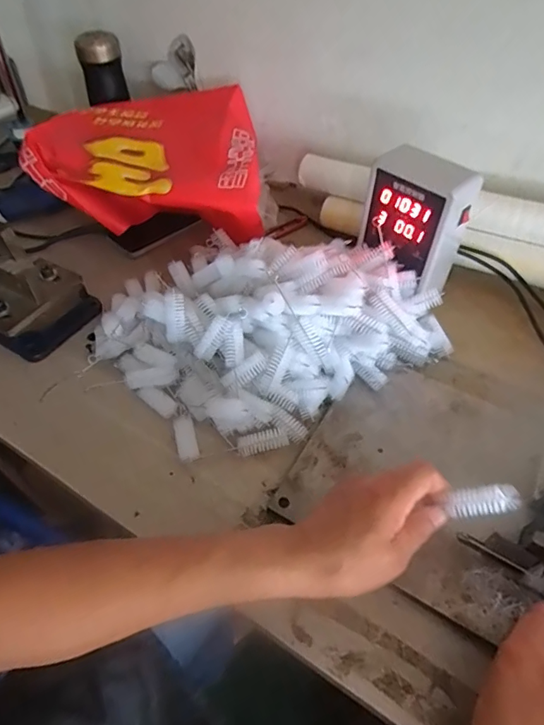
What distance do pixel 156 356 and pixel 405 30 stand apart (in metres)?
0.517

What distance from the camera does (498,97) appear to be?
58.9 cm

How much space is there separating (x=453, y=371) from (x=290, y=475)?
0.248 meters

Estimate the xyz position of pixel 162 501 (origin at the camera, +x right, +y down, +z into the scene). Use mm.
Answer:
(-106, 133, 454)

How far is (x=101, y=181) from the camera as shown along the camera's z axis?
62.2cm

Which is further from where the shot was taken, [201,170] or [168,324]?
[201,170]

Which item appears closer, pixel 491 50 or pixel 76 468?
pixel 76 468

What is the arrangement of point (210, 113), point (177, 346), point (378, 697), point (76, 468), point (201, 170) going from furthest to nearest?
point (210, 113)
point (201, 170)
point (177, 346)
point (76, 468)
point (378, 697)

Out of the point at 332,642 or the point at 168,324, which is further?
the point at 168,324

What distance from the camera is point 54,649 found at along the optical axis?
1.089 feet

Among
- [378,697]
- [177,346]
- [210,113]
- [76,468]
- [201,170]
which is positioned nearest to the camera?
[378,697]

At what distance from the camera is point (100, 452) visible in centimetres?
47.8

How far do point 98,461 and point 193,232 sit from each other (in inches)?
16.23

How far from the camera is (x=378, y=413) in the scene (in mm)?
511

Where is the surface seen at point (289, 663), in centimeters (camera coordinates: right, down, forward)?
(1.8, 31.4, 50.5)

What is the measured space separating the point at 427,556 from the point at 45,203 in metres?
0.751

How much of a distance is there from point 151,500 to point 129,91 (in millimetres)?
754

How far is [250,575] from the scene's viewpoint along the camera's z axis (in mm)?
354

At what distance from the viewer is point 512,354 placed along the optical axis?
580 millimetres

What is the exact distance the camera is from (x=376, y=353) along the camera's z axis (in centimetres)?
50.4

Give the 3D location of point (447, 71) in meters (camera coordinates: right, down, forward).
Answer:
(0.225, -0.376, 0.597)

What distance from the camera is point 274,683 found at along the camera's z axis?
0.497 m

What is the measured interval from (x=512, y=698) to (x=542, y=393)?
1.110 feet
